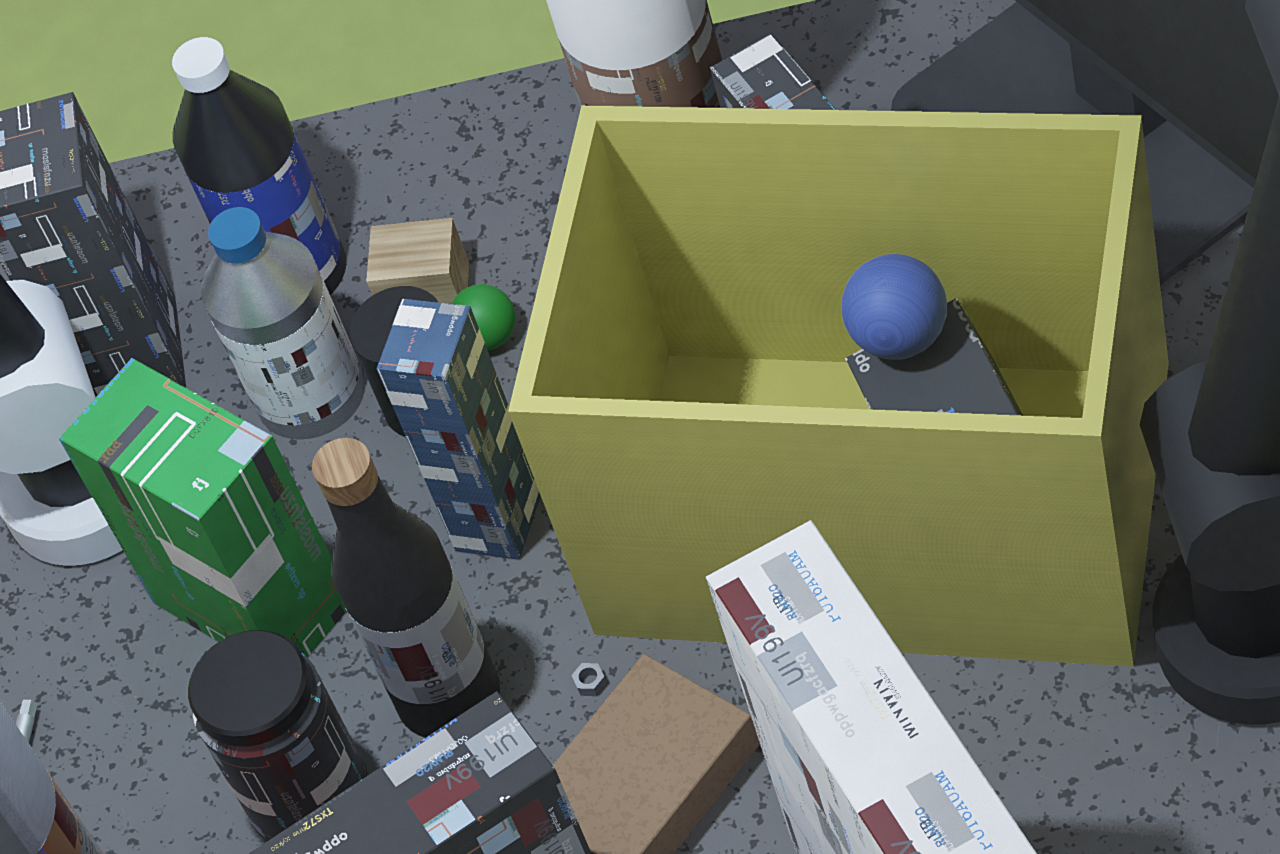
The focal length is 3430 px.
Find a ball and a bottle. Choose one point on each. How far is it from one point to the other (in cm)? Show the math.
Ball: at (894, 306), depth ≈ 181.6 cm
Bottle: at (249, 155), depth ≈ 197.5 cm
Offset in the image plane ≈ 37.1 cm
Depth offset = 197.5 - 181.6 = 15.9 cm
Distance = √(offset in the image plane² + depth offset²) = √(37.1² + 15.9²) = 40.4 cm
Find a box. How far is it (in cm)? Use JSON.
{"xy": [83, 241], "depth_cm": 195.0}
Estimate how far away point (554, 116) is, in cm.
213.9
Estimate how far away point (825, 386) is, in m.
1.979
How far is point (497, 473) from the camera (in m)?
1.902
